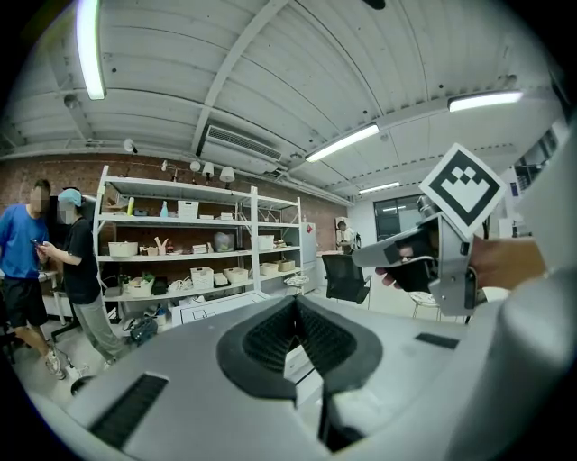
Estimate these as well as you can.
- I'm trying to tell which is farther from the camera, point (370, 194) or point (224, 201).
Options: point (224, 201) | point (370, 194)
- point (370, 194)
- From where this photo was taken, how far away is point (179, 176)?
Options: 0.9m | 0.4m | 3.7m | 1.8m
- 1.8m
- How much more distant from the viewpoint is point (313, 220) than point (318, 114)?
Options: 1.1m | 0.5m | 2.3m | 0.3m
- 2.3m
